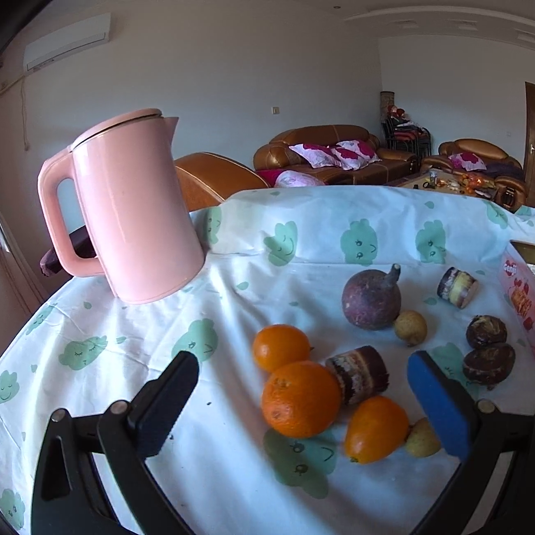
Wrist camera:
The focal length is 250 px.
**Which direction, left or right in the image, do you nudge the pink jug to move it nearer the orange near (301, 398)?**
right

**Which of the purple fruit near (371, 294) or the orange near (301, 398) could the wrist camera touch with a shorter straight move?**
the orange

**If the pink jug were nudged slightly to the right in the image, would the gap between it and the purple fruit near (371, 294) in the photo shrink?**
yes

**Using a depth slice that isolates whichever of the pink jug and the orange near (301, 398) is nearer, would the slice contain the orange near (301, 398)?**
yes

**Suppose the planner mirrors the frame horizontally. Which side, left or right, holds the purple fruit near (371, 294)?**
left

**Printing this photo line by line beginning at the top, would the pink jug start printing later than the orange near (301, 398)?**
no

